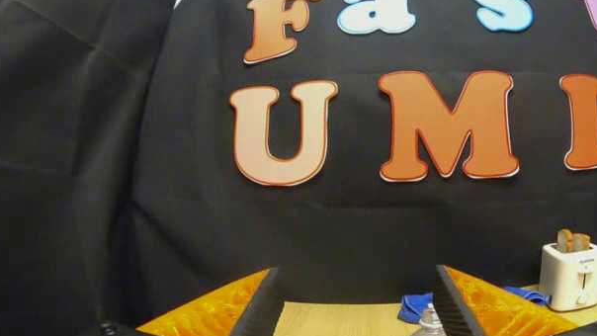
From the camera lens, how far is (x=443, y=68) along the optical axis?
70.9 centimetres

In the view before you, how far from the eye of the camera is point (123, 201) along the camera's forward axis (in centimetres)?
80.6

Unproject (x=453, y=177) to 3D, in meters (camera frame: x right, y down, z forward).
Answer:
(0.361, 0.032, 0.680)

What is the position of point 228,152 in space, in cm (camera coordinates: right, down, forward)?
(-19.1, -4.4, 84.8)

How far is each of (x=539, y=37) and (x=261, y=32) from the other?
84.3 centimetres

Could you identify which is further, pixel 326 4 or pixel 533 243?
pixel 326 4

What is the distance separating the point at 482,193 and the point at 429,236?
0.582ft

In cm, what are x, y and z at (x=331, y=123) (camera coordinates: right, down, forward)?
(8.1, -12.6, 77.3)

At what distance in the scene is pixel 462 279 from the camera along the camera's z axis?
0.117 m

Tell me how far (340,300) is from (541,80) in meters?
0.854

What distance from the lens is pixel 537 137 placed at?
62.4 cm

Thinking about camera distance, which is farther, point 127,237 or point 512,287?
point 127,237

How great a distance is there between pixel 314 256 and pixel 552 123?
0.728 meters

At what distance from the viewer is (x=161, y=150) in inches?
34.94

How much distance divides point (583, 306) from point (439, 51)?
81.2cm

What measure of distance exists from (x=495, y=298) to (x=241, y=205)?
0.761 metres

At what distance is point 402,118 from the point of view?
0.716 m

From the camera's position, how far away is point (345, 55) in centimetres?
79.4

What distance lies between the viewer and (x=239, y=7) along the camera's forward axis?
92.9cm

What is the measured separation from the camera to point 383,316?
645mm

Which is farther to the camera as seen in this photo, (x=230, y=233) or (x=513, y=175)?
(x=230, y=233)
